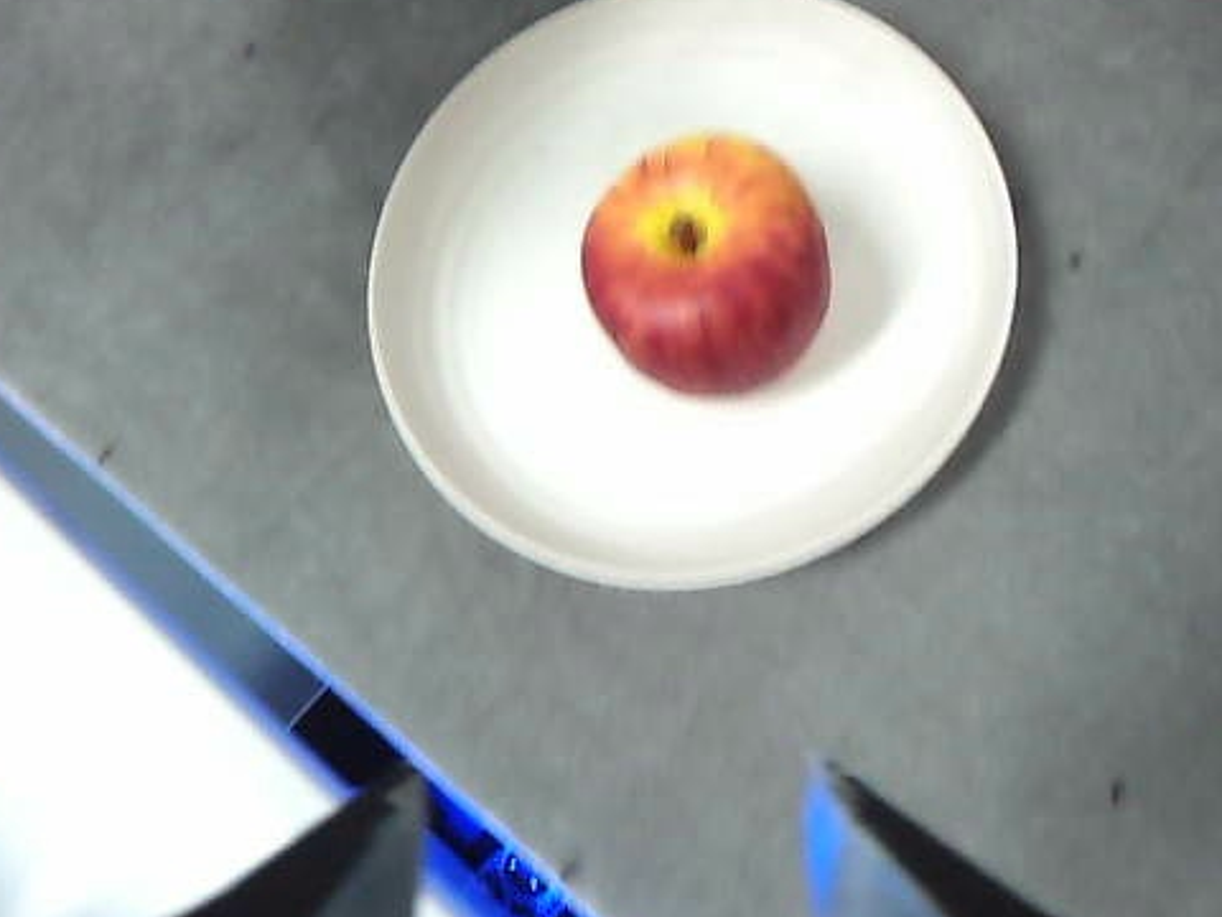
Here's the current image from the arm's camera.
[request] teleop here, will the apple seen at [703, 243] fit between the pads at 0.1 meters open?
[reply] yes
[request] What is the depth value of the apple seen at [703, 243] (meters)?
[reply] 0.319 meters
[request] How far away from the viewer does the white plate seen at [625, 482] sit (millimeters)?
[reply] 364 millimeters
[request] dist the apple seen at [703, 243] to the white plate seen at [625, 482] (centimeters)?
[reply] 8.1 centimeters
